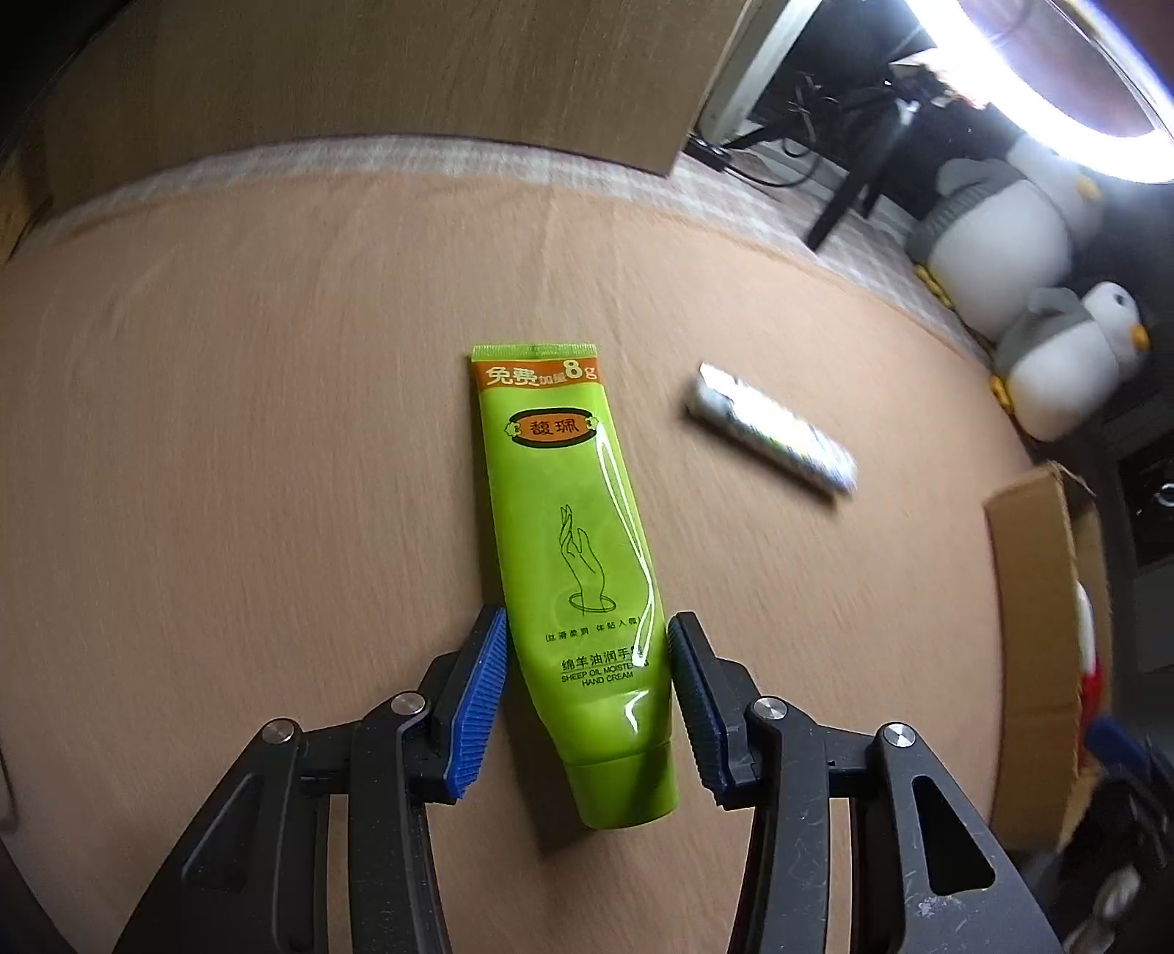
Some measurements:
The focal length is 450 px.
If the camera were pointing due south, would the green hand cream tube be east or west of the white patterned lighter?
[A] east [B] west
[A] east
To move the white patterned lighter closer to the middle of the picture, which way would it have to go, right or left?
[A] right [B] left
[B] left
If someone viewed this photo upside down, would the white patterned lighter look higher than the green hand cream tube to them?
[A] yes [B] no
[B] no
